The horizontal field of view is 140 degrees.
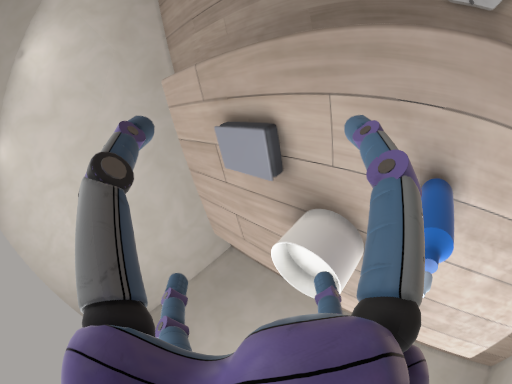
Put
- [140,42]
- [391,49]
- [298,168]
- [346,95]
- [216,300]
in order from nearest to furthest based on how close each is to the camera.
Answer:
1. [391,49]
2. [346,95]
3. [298,168]
4. [140,42]
5. [216,300]

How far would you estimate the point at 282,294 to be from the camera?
98.43 inches

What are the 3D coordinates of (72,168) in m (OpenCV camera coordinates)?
(-1.760, -0.225, 1.457)

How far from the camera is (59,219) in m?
1.427

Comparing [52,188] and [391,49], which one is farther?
[52,188]

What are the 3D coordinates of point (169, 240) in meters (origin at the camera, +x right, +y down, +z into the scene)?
(-1.124, 0.630, 2.516)

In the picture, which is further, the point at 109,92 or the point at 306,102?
the point at 109,92

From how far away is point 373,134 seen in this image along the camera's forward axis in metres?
0.099

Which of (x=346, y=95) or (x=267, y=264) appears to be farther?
(x=267, y=264)

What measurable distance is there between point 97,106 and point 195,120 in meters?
1.637

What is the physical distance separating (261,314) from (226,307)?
484 millimetres

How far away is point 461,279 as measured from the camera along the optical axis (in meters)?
0.276

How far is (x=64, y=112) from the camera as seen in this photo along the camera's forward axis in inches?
49.30

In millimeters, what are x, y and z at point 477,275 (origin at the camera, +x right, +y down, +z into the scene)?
(478, 180, 241)

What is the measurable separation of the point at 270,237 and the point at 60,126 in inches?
81.50

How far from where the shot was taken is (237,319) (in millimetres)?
2292

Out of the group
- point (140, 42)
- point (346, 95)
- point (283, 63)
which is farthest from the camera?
point (140, 42)

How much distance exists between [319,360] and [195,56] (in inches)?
83.33

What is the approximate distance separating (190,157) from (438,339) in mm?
1190

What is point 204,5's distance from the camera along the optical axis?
119.3 centimetres

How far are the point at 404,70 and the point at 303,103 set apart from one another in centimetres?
20.6

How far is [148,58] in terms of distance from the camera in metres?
1.690

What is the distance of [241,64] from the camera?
42.5cm
